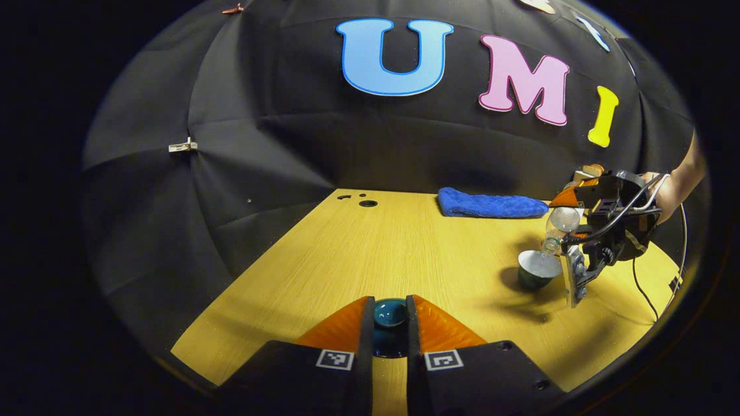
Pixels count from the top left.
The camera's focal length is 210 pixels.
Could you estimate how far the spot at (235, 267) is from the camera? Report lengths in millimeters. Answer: 581
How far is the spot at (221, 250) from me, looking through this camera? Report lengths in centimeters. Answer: 54.1
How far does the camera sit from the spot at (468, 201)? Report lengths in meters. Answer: 0.579
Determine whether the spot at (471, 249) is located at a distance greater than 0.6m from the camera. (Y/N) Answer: N
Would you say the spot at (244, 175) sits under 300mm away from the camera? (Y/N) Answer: N
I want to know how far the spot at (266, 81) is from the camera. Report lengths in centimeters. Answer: 48.6
